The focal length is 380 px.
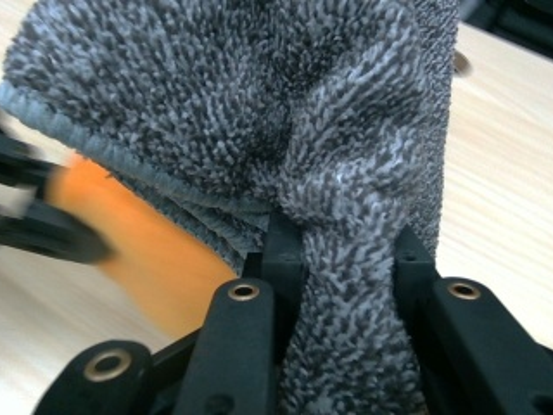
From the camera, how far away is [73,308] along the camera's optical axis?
8.35 inches

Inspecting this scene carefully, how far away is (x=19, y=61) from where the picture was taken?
0.253 feet

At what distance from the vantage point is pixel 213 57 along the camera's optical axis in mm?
84

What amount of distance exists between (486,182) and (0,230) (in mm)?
308

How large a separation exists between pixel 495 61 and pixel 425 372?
42.3cm

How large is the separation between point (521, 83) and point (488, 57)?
0.046 m

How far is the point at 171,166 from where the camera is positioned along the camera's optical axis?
89mm

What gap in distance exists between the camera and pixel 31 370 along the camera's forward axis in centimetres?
19.4

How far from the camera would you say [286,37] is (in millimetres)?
81

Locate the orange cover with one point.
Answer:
(147,251)

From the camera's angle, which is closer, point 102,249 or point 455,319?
point 455,319

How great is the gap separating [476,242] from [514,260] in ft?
0.093

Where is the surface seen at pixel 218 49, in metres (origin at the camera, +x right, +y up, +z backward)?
(-0.013, 0.035, -0.083)

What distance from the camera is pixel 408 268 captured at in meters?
0.075

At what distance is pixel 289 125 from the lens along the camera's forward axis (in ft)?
0.293

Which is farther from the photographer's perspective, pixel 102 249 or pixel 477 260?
pixel 477 260

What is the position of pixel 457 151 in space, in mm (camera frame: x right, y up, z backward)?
(152, 47, -306)

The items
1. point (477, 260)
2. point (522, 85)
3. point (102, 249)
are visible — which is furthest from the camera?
point (522, 85)
